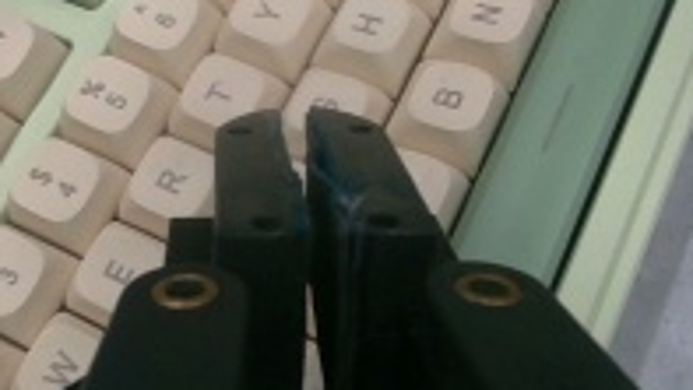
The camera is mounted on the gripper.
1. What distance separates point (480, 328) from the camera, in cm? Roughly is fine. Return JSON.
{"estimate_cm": 7}
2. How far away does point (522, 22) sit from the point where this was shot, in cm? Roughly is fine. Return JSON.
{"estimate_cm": 14}
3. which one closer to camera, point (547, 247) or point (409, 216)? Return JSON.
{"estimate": "point (409, 216)"}
